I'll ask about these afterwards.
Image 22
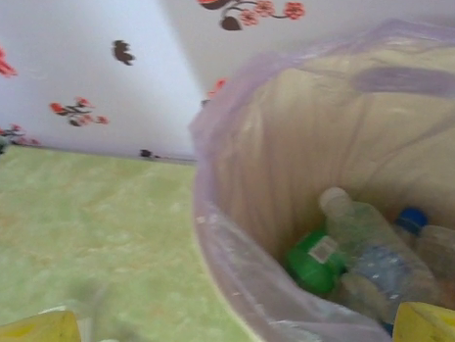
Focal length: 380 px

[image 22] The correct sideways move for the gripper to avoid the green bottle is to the left.
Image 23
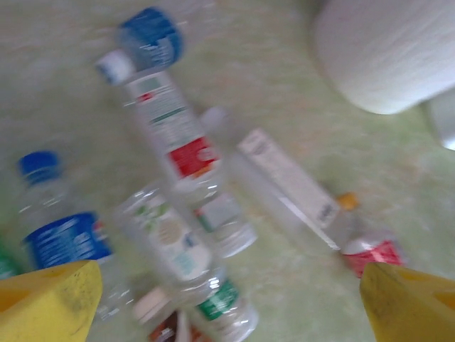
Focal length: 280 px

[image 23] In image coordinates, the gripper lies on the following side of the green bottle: right.
